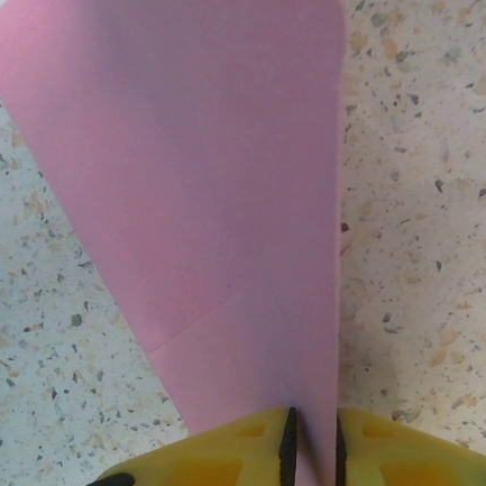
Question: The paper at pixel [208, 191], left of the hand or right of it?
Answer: Left.

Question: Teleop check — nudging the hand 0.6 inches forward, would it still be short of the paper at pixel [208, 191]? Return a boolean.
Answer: True

